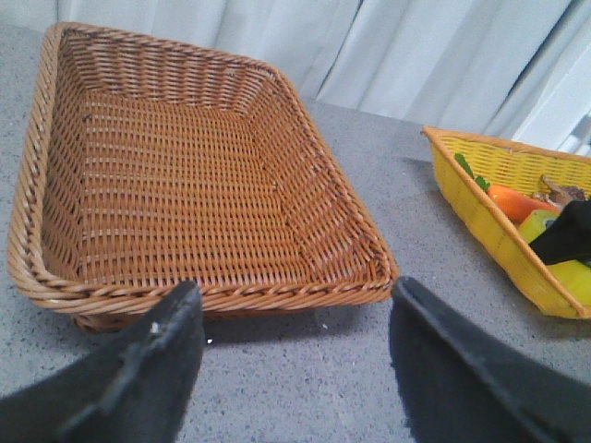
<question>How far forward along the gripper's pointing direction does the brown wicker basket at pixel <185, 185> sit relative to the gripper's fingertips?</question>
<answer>About 27.9 cm along the axis.</answer>
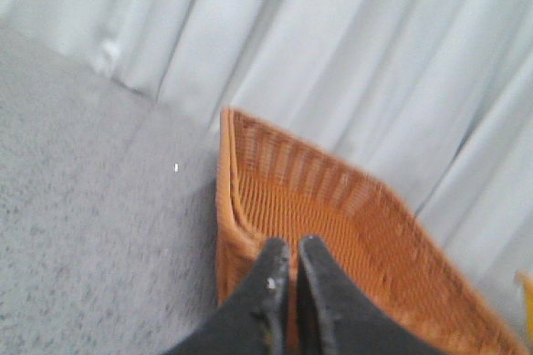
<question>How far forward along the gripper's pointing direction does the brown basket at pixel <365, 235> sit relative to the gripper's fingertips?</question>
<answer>About 36.1 cm along the axis.</answer>
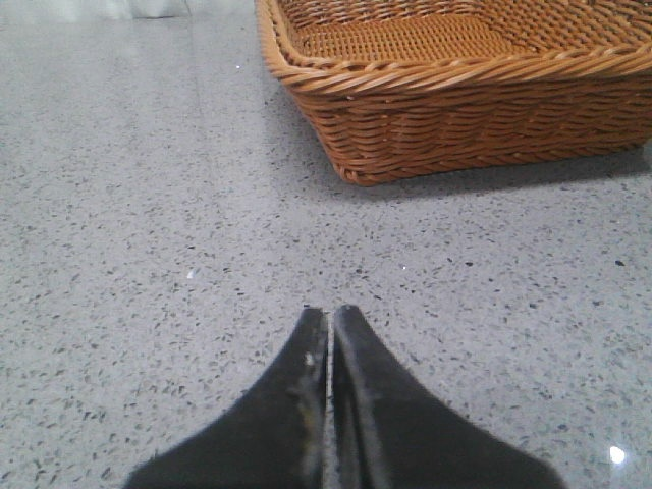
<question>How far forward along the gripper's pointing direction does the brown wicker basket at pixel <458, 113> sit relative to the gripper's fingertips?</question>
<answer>About 12.4 cm along the axis.</answer>
